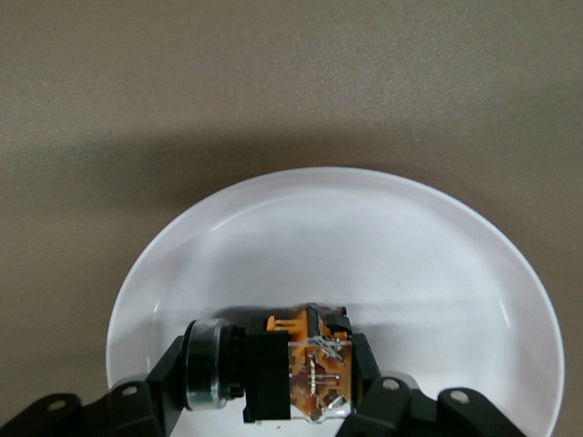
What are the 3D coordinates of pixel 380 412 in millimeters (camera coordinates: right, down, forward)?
(23, 52, 94)

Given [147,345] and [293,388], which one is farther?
[147,345]

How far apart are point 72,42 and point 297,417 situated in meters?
0.17

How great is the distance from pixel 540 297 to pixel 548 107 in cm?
7.3

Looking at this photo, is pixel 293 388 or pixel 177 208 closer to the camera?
pixel 293 388

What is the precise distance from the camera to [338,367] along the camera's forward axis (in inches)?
5.22

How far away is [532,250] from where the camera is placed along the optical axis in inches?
5.80

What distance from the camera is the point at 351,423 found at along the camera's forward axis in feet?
0.28

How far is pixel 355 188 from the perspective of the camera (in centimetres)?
13.7

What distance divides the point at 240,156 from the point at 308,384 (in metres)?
0.09

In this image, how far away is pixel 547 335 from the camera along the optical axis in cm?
13.9

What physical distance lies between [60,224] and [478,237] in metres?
0.18

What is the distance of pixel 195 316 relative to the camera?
156mm

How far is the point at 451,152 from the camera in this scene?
5.48 inches

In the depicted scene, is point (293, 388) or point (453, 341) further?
point (453, 341)

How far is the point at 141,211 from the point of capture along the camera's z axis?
154mm

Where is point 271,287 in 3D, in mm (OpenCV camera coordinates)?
(-9, 29, 153)

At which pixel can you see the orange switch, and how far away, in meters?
(296, 369), 0.132 meters
